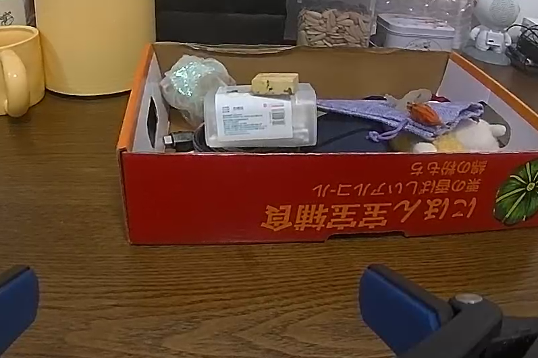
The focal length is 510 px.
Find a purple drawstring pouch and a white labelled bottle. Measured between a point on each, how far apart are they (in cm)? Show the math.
Purple drawstring pouch: at (399, 116), depth ≈ 35.8 cm
White labelled bottle: at (260, 116), depth ≈ 36.0 cm
Difference across the image ≈ 10.6 cm
Depth difference = 36.0 - 35.8 = 0.2 cm
Total distance = √(difference across the image² + depth difference²) = √(10.6² + 0.2²) = 10.6 cm
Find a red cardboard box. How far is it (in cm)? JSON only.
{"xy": [338, 201], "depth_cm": 30.6}
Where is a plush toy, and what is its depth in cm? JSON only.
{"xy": [470, 137], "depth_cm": 37.2}
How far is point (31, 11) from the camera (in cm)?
63.5
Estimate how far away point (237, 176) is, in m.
0.295
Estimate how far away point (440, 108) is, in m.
0.351
